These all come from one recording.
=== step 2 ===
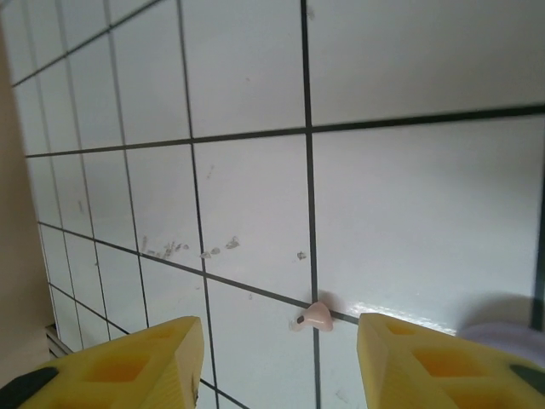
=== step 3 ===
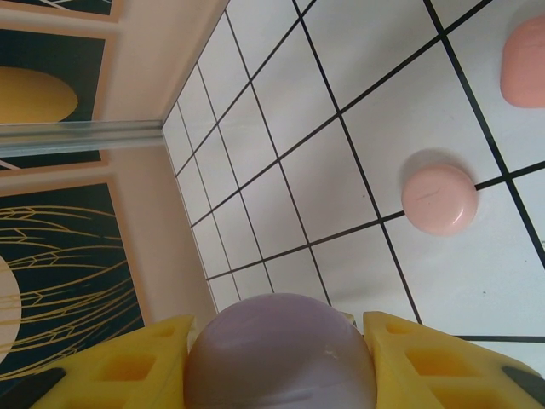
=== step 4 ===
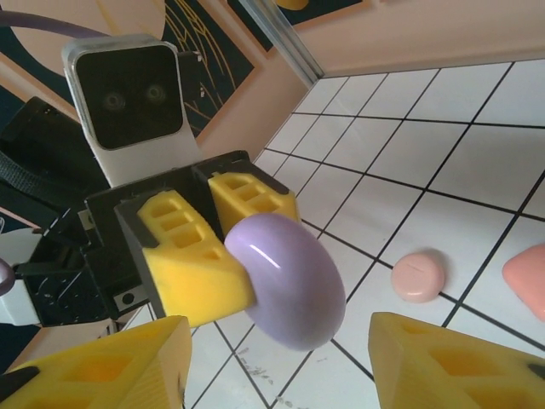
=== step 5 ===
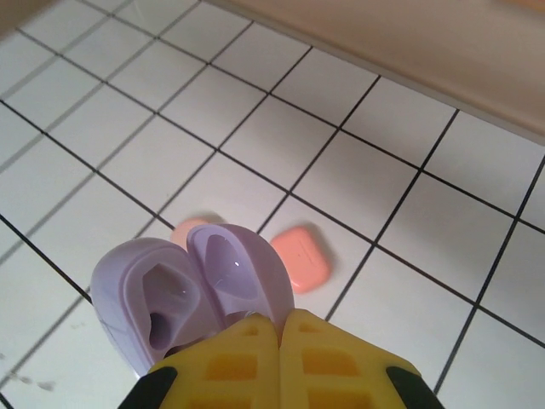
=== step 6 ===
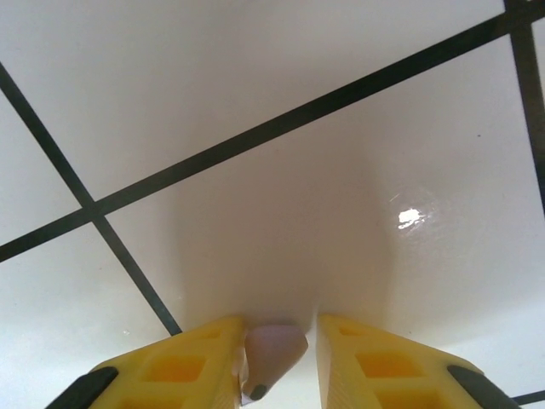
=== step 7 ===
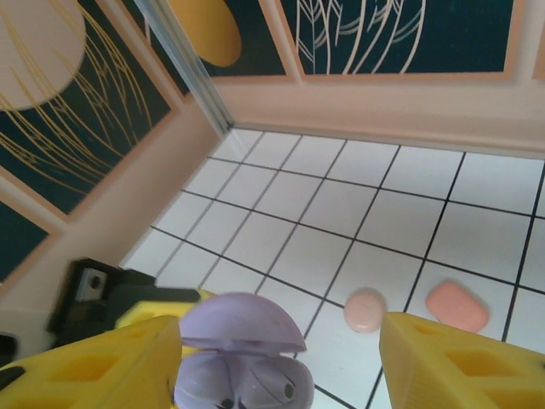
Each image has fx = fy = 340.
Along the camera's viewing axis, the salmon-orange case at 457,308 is 14.4 inches out.
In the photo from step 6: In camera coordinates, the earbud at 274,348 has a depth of 3.4 inches.
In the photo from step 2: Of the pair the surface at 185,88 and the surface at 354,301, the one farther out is the surface at 185,88.
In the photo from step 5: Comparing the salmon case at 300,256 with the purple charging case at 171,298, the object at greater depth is the salmon case.
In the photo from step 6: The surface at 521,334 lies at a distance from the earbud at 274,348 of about 2.6 inches.
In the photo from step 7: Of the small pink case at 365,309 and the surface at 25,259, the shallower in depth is the small pink case at 365,309.
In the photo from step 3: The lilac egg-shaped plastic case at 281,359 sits 2.9 inches from the camera.
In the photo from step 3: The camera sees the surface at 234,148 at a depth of 17.6 inches.
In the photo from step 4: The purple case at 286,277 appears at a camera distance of 3.9 inches.
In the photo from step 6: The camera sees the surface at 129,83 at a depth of 2.8 inches.
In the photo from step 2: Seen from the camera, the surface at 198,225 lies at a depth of 9.9 inches.
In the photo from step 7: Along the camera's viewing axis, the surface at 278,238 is 21.6 inches out.
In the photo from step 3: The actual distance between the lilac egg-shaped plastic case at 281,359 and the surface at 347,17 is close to 10.9 inches.
